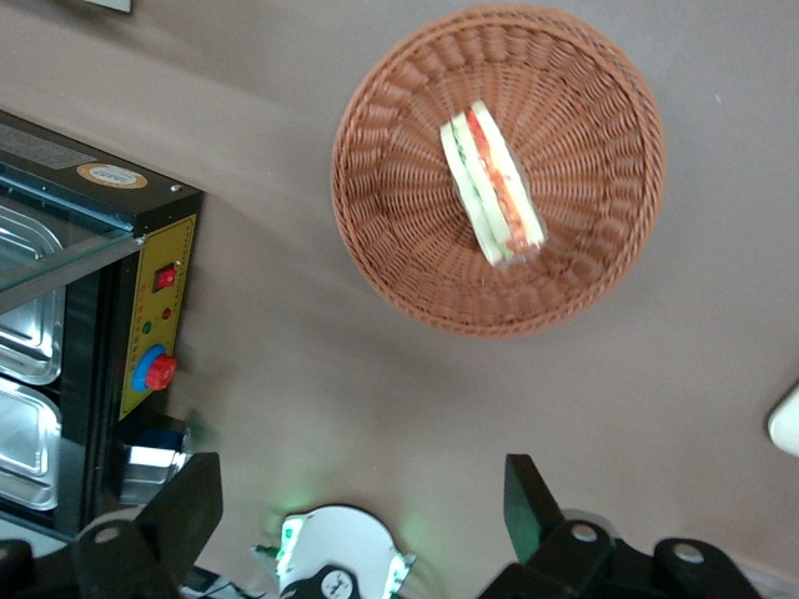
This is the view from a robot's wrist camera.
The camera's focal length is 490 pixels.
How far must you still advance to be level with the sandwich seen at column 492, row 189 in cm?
about 25.2 cm
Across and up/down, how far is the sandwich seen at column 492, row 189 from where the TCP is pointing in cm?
right: 8.7 cm, then up: 10.8 cm
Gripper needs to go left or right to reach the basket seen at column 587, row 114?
right
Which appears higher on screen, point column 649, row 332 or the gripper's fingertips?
point column 649, row 332
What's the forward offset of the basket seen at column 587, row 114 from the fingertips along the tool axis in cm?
about 30.5 cm
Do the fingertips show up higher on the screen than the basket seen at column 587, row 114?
no
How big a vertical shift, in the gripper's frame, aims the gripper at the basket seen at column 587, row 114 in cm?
up: 17.8 cm
